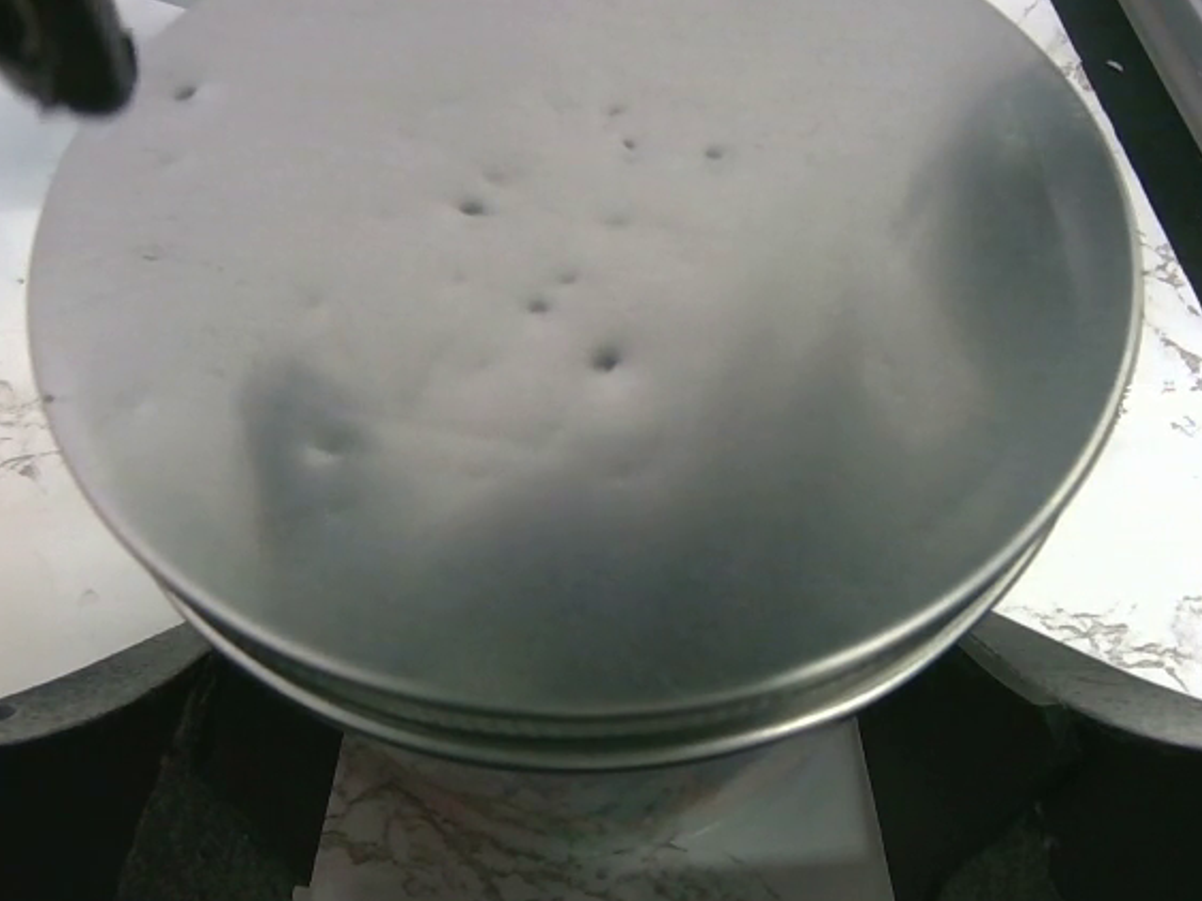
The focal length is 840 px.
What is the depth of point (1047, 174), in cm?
6.5
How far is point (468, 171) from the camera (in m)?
0.07
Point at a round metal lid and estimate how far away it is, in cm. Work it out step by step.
Pixel: (551, 332)
Edges: (33, 329), (1132, 329)
Span in pixels = 1132 - 33 = 1099 px
Physical span ≈ 7.8 cm
Distance = focal length × physical span / span in pixels = 840 × 7.8 / 1099 = 6.0 cm
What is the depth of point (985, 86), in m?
0.07
